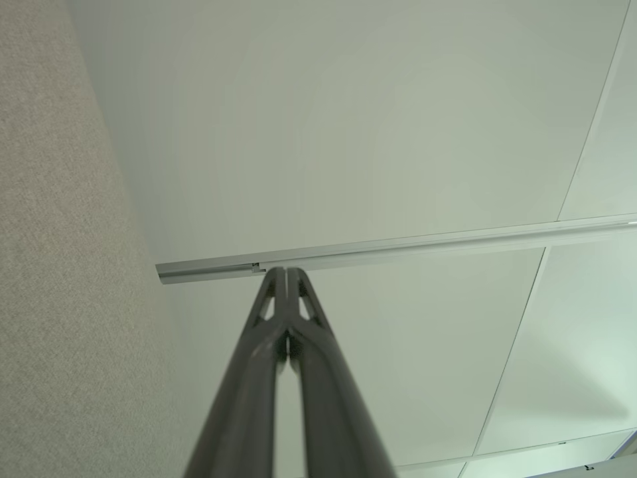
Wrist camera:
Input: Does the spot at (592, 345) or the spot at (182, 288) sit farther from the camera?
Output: spot at (592, 345)
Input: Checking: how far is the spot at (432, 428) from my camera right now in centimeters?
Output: 124.1
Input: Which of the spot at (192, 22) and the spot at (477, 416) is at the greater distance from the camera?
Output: spot at (477, 416)
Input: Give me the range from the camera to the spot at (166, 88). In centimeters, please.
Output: 58.7
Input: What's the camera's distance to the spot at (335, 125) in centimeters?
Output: 67.5
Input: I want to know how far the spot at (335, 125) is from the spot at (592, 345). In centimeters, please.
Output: 122.2
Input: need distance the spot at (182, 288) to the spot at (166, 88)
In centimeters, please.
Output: 46.1
